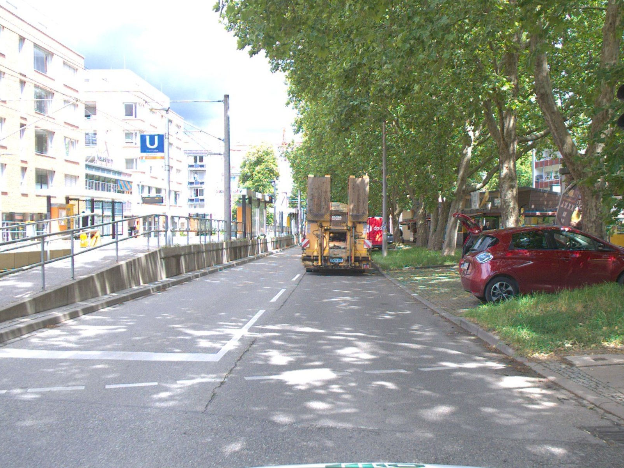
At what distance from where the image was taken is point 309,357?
802cm

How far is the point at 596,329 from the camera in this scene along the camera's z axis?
8452 mm

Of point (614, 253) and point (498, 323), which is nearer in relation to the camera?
point (498, 323)

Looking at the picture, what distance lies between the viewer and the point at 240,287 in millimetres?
17683

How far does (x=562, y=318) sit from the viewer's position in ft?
29.8

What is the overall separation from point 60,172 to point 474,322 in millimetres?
44495

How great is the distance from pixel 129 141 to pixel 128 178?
4.30 meters

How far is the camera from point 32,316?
10204 mm

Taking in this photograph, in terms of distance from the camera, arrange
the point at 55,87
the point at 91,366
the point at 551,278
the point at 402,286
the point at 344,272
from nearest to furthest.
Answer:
the point at 91,366, the point at 551,278, the point at 402,286, the point at 344,272, the point at 55,87

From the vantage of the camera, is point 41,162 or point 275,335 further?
point 41,162

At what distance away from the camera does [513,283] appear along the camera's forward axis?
12330mm

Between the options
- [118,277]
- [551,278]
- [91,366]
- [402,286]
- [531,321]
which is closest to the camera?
[91,366]

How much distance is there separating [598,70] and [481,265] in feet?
13.5

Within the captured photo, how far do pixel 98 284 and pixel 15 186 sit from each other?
32.7 metres

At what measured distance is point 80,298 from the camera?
40.1 ft

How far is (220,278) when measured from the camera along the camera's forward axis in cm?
2034

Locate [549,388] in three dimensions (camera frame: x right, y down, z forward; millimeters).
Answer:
(2481, 1536, 6469)

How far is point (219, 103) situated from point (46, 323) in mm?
20292

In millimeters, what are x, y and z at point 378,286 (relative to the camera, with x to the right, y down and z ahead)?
(1963, 1465, 18392)

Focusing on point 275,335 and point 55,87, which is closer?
point 275,335

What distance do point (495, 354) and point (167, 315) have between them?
6.13 metres

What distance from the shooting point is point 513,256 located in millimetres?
12389

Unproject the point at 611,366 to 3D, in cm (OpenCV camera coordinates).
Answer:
(340, 144, 702)
